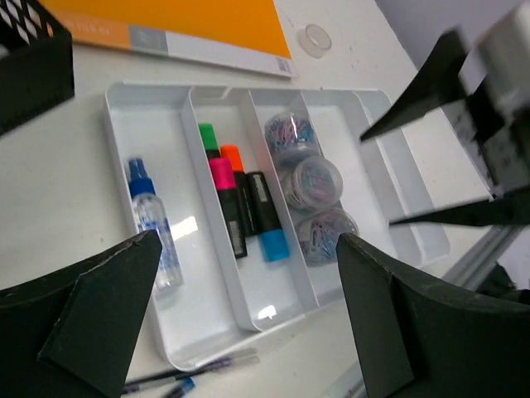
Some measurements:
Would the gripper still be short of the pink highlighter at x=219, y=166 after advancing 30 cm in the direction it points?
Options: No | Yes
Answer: No
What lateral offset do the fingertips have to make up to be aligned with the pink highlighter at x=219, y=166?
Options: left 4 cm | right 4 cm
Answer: left 4 cm
